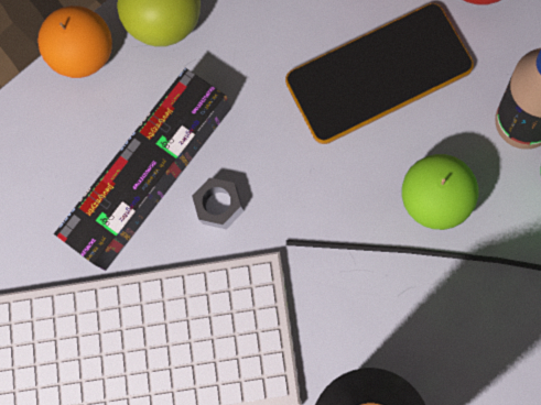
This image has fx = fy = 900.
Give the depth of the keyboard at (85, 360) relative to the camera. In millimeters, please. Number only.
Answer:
765
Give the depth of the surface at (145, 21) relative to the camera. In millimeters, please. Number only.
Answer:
784
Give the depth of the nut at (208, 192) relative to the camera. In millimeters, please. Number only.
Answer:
790
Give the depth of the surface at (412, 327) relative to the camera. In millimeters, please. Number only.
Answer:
760
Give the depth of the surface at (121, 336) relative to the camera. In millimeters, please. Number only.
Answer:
770
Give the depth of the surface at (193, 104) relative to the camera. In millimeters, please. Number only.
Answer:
785
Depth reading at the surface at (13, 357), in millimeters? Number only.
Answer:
775
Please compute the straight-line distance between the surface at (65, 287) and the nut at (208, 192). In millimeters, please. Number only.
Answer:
148
